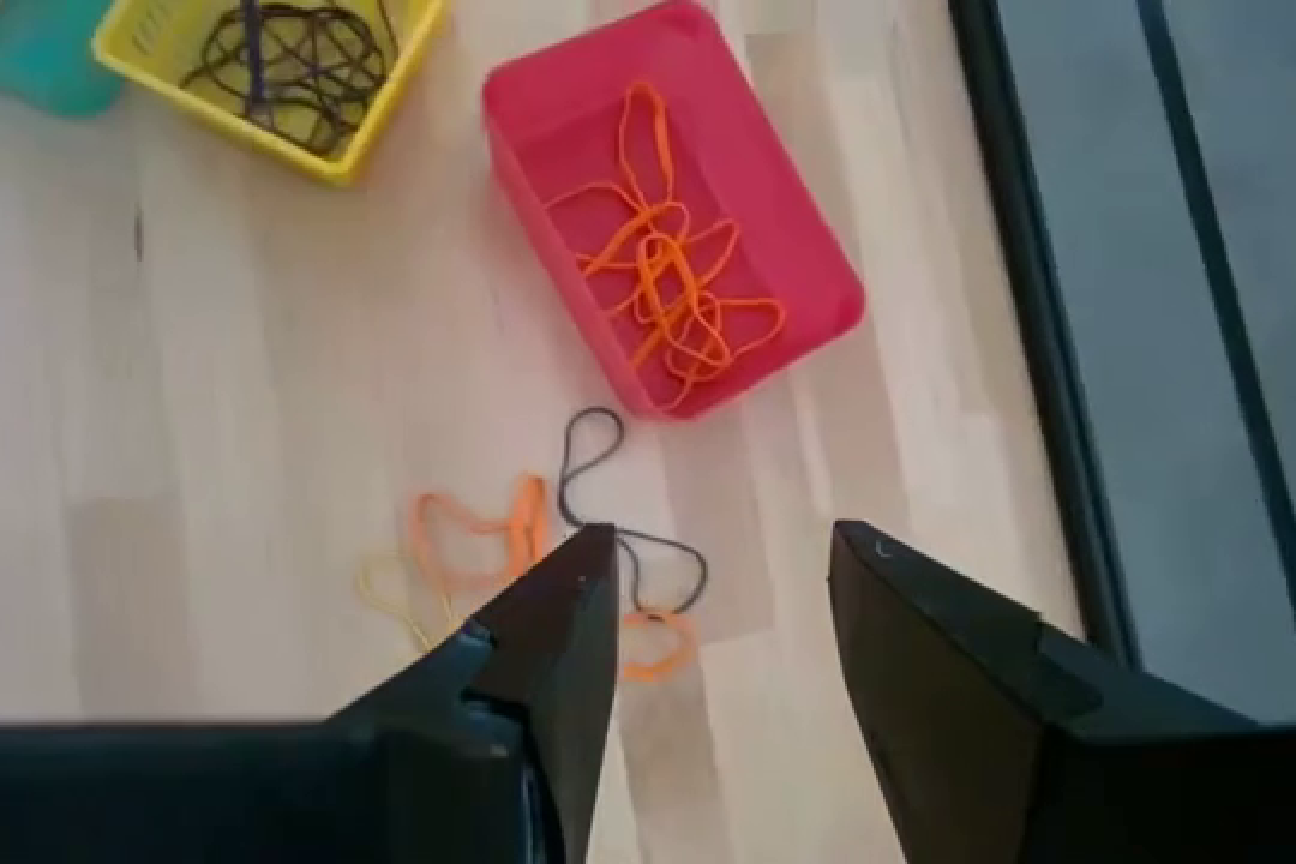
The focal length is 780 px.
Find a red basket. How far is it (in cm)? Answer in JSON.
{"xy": [555, 92], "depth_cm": 39.3}
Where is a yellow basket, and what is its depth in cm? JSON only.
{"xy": [150, 37], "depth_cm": 34.7}
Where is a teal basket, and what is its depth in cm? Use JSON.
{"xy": [10, 44], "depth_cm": 36.6}
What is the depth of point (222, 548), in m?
0.364
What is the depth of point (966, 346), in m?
0.472
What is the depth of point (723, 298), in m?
0.437
